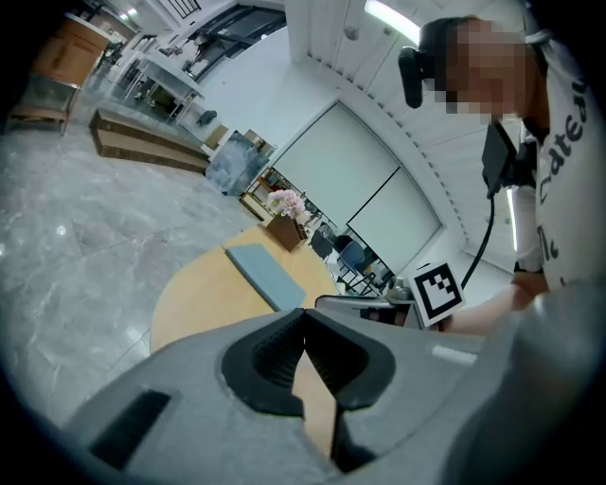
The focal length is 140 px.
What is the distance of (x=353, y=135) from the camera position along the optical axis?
225.2 cm

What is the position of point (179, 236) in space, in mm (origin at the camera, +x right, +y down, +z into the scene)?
(-787, -10, 738)

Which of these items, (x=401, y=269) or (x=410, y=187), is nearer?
(x=410, y=187)

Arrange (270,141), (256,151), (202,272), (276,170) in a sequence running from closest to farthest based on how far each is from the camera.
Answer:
(202,272), (256,151), (270,141), (276,170)

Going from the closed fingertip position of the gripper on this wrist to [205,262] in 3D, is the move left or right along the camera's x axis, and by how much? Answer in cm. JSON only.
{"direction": "left", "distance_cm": 18.9}

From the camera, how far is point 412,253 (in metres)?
2.749

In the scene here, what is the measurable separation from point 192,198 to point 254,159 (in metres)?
0.991

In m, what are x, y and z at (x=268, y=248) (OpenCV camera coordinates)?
(-0.120, 0.037, 0.479)

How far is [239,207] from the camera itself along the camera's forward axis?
187.7 centimetres

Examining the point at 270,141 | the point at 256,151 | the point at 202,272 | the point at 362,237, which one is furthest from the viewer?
the point at 362,237

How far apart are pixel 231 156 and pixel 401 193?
10.124 feet

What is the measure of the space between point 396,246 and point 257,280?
319.7cm

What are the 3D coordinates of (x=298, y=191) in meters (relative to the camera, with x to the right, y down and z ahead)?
(-0.087, -0.837, 2.511)

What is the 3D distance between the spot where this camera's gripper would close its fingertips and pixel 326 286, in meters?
0.537

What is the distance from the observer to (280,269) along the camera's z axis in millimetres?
412

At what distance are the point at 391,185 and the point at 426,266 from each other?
300.5cm

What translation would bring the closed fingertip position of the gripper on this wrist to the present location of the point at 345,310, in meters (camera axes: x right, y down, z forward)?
(0.045, 0.039, 0.056)

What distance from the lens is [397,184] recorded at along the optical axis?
244.4 centimetres

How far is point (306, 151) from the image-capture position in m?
2.332

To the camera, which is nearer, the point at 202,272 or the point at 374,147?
the point at 202,272

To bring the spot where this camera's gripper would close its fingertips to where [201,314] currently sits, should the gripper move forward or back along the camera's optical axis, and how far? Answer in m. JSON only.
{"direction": "forward", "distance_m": 0.046}

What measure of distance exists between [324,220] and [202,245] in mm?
2149

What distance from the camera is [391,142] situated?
2.109 metres

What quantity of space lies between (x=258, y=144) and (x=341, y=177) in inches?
60.17

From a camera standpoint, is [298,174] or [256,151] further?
[298,174]

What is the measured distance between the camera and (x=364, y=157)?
92.25 inches

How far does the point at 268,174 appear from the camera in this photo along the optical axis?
2.304 metres
